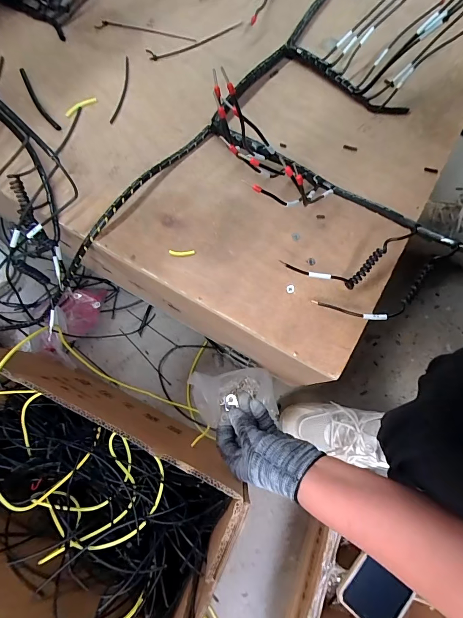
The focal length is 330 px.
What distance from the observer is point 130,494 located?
0.42m

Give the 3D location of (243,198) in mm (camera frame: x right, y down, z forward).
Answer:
(13, -122, 364)

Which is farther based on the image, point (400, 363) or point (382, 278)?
point (400, 363)

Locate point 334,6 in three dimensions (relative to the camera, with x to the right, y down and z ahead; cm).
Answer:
(13.3, -38.8, 42.8)

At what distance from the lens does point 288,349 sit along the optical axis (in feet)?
1.06

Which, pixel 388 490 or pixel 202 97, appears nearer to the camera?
pixel 388 490

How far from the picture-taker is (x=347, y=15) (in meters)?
0.42

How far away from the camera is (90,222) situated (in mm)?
359

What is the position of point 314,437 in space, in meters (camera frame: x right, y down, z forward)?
(0.130, 0.201, 0.522)

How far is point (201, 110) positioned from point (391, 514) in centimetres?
45.8

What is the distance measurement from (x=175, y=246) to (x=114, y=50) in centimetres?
28.0

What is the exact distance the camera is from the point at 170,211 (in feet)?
1.18

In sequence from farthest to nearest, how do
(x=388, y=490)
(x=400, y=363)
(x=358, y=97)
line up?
(x=400, y=363)
(x=358, y=97)
(x=388, y=490)

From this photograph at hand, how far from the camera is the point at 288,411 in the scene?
55.6cm

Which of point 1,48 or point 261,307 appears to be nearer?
point 261,307

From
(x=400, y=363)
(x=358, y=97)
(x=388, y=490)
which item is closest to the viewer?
(x=388, y=490)

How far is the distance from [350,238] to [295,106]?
0.583ft

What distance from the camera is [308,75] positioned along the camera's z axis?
1.302 ft

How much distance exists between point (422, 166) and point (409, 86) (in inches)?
4.36

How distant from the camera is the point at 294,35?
1.346 ft

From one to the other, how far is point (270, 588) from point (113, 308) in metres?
0.55

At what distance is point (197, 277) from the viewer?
341 millimetres

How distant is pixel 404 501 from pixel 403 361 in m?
0.36
